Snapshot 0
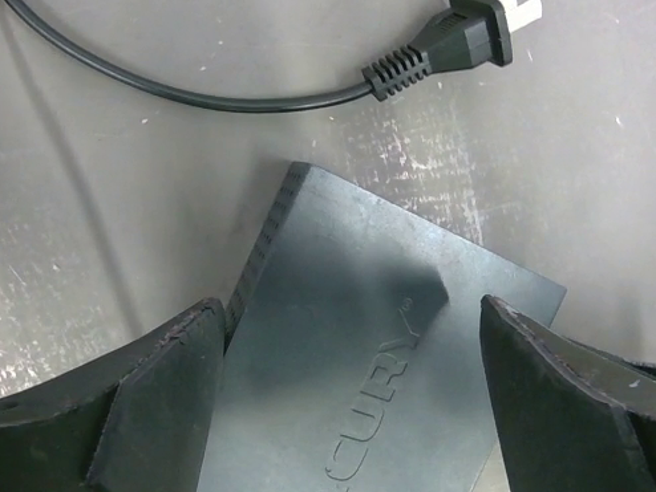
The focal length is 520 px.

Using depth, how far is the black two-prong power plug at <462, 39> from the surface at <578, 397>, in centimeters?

10.9 centimeters

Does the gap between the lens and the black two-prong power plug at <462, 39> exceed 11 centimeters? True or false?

true

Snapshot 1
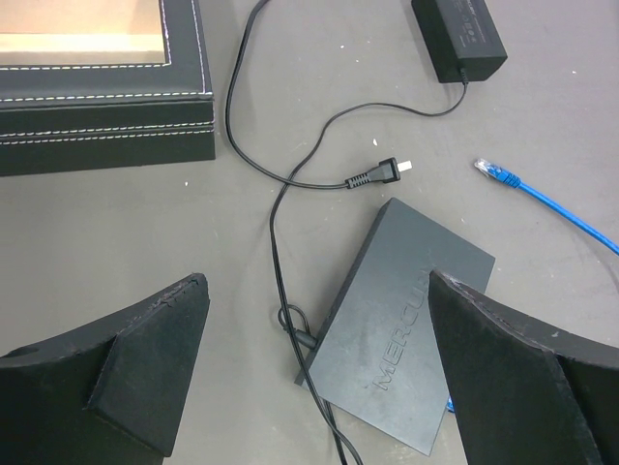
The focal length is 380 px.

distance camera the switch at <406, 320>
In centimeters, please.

27.2 centimeters

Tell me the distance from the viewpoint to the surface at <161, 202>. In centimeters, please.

28.6 centimeters

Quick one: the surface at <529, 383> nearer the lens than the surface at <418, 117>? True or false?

true

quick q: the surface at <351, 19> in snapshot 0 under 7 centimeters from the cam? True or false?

false

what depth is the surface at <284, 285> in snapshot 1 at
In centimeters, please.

28.8 centimeters

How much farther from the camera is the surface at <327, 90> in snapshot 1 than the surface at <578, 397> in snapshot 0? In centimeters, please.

26.7 centimeters

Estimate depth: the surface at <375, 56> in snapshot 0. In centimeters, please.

16.7 centimeters

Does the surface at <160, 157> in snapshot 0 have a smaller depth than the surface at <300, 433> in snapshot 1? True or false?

true

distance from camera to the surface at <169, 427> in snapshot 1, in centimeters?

11.3 centimeters

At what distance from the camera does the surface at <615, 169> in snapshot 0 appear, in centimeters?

19.8 centimeters

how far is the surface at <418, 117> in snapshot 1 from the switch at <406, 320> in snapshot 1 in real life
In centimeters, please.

19.8 centimeters

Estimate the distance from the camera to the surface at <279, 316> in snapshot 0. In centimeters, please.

14.8 centimeters

